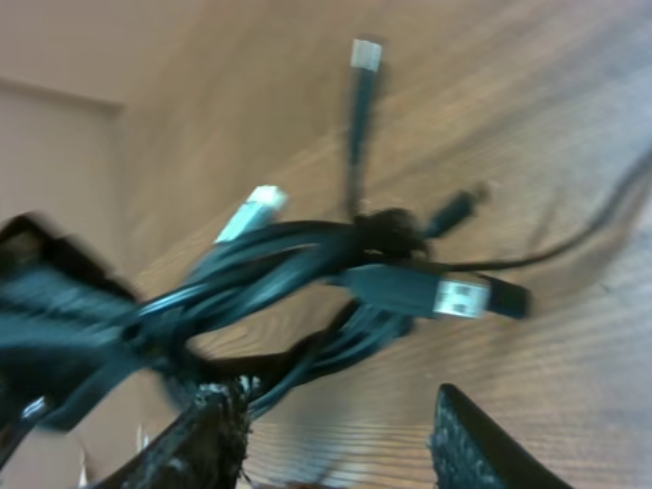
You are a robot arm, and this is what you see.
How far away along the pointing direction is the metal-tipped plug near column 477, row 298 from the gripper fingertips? About 40mm.
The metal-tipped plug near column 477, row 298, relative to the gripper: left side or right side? Right.
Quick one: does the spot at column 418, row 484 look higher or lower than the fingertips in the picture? Lower.
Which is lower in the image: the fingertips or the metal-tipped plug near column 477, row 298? The fingertips.
